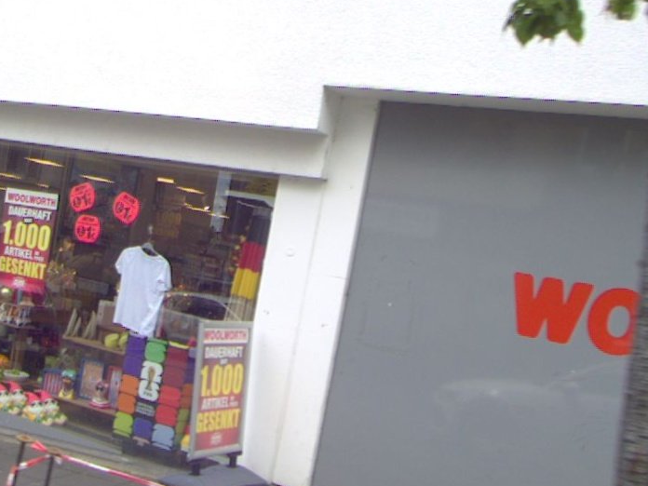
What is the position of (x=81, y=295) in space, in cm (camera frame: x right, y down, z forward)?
(-308, 63, 1131)

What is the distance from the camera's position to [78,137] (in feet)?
24.6

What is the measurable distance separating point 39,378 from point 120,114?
3289mm

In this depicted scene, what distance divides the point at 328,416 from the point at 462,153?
6.48 feet

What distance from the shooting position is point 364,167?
6.63 metres

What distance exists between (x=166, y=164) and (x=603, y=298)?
3.38 m

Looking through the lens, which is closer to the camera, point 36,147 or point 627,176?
point 627,176

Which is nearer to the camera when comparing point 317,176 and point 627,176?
point 627,176

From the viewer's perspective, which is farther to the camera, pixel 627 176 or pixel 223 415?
pixel 223 415

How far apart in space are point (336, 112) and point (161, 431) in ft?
8.93

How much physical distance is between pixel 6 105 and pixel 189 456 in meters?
3.63

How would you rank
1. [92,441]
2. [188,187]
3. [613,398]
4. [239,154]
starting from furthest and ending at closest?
1. [188,187]
2. [92,441]
3. [239,154]
4. [613,398]

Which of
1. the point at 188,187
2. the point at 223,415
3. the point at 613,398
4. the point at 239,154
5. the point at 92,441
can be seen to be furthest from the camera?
the point at 188,187

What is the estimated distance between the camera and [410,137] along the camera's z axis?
655cm

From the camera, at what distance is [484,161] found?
635 cm

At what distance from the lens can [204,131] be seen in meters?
7.05

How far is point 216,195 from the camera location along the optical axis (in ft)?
55.0

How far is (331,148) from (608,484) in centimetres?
280

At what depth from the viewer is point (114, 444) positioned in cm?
735

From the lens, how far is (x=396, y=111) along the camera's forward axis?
6575mm

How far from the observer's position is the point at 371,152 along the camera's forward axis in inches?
261

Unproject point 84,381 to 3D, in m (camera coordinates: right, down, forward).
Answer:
(-2.21, 1.22, 8.18)

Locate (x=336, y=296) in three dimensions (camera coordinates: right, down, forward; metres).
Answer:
(0.07, 0.37, 6.61)
